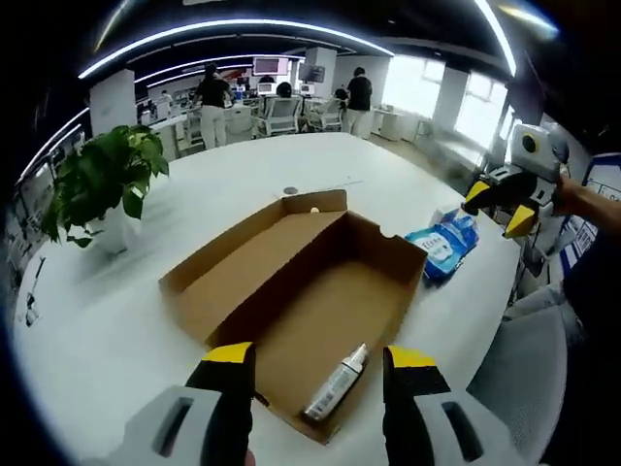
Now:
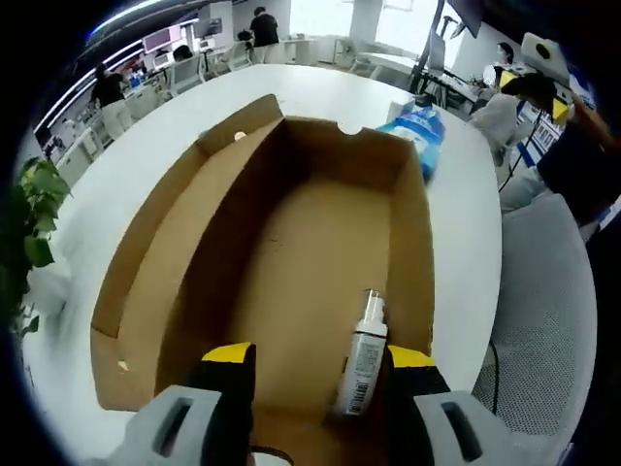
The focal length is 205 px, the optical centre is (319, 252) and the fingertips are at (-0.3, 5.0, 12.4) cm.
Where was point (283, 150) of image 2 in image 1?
[340, 234]
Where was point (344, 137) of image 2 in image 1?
[381, 238]
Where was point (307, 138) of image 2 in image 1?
[357, 230]
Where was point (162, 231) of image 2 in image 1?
[238, 252]
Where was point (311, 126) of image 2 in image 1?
[363, 223]
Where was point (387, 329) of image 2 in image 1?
[362, 369]
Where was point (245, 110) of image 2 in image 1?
[323, 194]
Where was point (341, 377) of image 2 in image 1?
[320, 387]
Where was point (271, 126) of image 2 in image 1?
[337, 215]
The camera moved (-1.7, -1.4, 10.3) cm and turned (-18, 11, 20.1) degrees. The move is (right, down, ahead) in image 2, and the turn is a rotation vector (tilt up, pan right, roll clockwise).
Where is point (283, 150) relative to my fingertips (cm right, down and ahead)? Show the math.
Same point in image 1: (340, 234)
Lens distortion: too large to triangulate
Estimated depth ≈ 22.1 cm
Right of the camera ≈ -4.3 cm
Down from the camera ≈ -12.2 cm
Offset = (right, down, depth) - fingertips = (-4.3, -12.2, 22.1) - (-0.3, 5.0, 12.4) = (-4.0, -17.2, 9.7) cm
Between the fingers? no
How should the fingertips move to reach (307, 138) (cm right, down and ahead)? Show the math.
Same point in image 1: (357, 230)
Lens distortion: too large to triangulate
Estimated depth ≈ 21.0 cm
Right of the camera ≈ -1.5 cm
Down from the camera ≈ -13.3 cm
Offset = (right, down, depth) - fingertips = (-1.5, -13.3, 21.0) - (-0.3, 5.0, 12.4) = (-1.2, -18.3, 8.6) cm
Between the fingers? no
